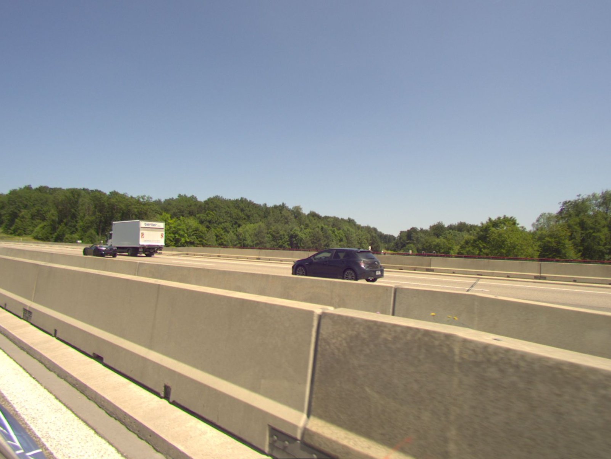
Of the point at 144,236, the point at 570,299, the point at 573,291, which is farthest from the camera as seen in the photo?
the point at 144,236

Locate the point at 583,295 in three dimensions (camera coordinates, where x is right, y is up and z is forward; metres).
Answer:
(10.64, -2.43, 14.61)

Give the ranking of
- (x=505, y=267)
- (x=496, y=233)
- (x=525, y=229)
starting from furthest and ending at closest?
(x=496, y=233) > (x=525, y=229) > (x=505, y=267)

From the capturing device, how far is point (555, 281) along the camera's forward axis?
64.2 feet

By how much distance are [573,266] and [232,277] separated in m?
16.9

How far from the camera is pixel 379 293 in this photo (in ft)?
42.3

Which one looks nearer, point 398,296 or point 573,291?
point 398,296

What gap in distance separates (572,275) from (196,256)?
109 feet

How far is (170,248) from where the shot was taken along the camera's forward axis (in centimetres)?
3646

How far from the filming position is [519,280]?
66.9 ft

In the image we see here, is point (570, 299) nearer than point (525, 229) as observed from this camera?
Yes

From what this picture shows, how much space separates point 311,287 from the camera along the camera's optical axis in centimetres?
1448

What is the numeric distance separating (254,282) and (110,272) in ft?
24.4

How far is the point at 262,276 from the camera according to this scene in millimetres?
18566

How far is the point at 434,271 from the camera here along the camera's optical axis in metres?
13.8

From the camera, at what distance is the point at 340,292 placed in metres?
13.1

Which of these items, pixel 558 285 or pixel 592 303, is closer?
pixel 592 303

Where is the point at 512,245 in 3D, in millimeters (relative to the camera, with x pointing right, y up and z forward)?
(27687, -2050, 50910)

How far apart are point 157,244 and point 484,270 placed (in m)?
27.5

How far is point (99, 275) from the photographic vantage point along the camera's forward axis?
30.2ft

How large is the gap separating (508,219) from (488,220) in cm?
385

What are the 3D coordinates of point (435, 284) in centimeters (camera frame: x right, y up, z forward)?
(461, -188, 1353)

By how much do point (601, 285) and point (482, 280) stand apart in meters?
5.25
